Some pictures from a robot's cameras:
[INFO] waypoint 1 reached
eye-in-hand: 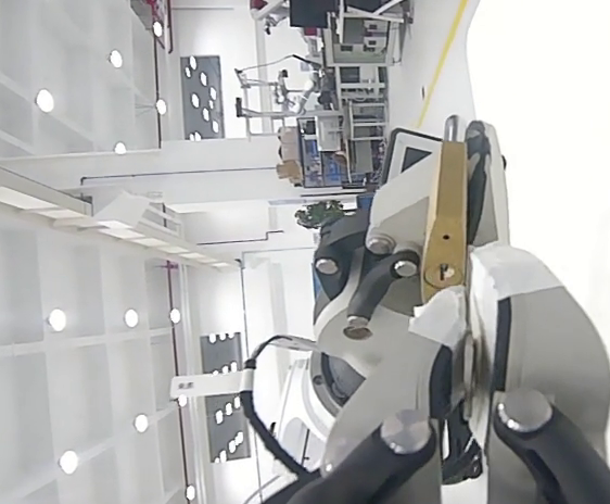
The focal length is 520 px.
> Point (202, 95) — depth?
~6.80 m
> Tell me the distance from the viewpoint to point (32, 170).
~4.68 m
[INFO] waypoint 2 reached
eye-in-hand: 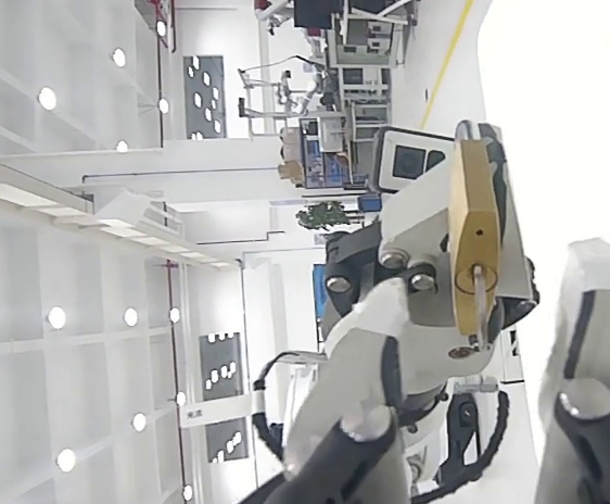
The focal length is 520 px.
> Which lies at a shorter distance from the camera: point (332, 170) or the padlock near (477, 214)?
the padlock near (477, 214)
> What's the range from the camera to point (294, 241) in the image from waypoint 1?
~6.60 m
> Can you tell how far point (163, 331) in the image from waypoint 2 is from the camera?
~6.45 m
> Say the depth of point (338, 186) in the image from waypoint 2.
~5.55 m
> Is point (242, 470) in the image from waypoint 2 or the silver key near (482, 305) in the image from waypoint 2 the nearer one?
the silver key near (482, 305) in the image from waypoint 2
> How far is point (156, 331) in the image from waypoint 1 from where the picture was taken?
~6.43 m
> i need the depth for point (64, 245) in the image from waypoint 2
~5.21 m
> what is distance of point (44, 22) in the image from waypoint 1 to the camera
~5.25 m
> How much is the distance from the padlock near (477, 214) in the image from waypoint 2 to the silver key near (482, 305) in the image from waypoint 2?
~0.03 m
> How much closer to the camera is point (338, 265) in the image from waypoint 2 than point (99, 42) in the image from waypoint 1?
5.81 m
